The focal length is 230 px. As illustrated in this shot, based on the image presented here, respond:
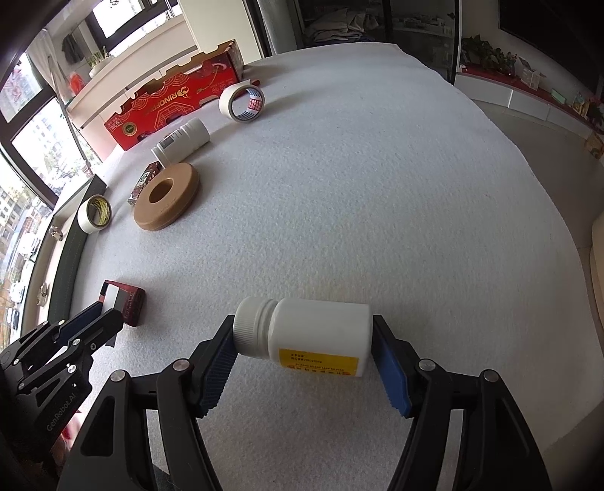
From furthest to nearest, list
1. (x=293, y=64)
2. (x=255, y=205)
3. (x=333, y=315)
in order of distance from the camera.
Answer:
1. (x=293, y=64)
2. (x=255, y=205)
3. (x=333, y=315)

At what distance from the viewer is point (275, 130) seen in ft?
0.768

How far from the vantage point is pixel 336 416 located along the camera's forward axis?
4.12 inches

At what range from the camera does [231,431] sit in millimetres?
107

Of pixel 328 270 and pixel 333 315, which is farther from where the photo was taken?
pixel 328 270

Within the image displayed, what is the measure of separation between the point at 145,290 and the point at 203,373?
14.3 cm

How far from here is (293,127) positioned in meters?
0.231

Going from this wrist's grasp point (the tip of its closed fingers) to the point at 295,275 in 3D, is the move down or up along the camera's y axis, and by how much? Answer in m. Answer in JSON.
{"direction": "up", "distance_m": 0.025}

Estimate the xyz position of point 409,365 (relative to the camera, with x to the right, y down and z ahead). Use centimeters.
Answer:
(3.9, 4.0, 7.3)

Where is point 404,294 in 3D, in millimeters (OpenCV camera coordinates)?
(60, 21, 130)

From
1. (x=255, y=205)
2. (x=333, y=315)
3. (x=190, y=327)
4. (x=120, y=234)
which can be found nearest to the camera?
(x=333, y=315)

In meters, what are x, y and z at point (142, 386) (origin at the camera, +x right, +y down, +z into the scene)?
(-0.061, 0.048, 0.062)

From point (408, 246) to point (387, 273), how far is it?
0.081ft

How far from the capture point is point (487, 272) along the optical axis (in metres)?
0.122

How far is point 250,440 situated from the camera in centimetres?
10.4

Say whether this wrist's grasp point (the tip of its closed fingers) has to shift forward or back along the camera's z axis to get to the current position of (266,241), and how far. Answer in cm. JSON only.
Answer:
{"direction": "forward", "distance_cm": 3.6}

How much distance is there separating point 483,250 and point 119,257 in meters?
0.336

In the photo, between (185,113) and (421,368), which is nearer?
(421,368)

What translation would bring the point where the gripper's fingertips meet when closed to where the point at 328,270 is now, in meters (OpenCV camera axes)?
(0.014, -0.029, 0.017)

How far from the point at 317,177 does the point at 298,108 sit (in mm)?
139

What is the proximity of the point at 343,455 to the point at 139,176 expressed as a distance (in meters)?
0.394

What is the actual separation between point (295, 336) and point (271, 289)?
0.191 feet

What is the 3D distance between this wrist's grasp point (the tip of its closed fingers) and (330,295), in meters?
0.022

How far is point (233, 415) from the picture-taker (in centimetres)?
11.3

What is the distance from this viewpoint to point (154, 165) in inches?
9.65

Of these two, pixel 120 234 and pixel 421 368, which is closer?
pixel 421 368

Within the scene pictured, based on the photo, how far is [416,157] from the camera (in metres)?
0.179
